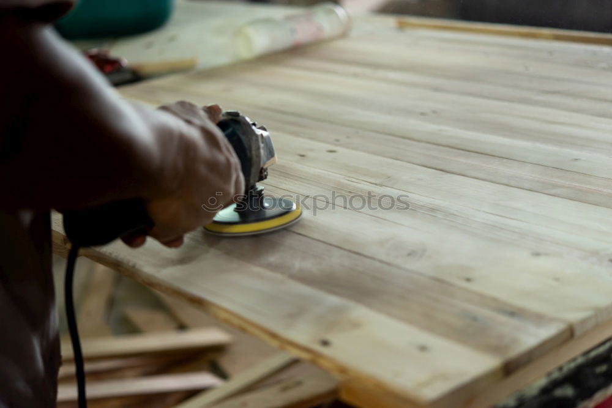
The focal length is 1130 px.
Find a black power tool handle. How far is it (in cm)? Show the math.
Location: (106, 222)
Edge pixels: (64, 230), (148, 214)
Apparent size = sqrt((148 - 64)^2 + (230 - 214)^2) = 86 px
Physical size ≈ 9.3 cm
Distance = focal length * physical size / apparent size = 1130 * 9.3 / 86 = 122.2 cm
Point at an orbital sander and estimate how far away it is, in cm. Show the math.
Location: (225, 221)
Edge pixels: (67, 235), (275, 162)
Apparent size = sqrt((275 - 67)^2 + (235 - 162)^2) = 220 px
Physical size ≈ 25.9 cm
Distance = focal length * physical size / apparent size = 1130 * 25.9 / 220 = 133.0 cm
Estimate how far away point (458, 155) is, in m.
1.60
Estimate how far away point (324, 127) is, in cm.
177.3
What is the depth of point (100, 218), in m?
1.24
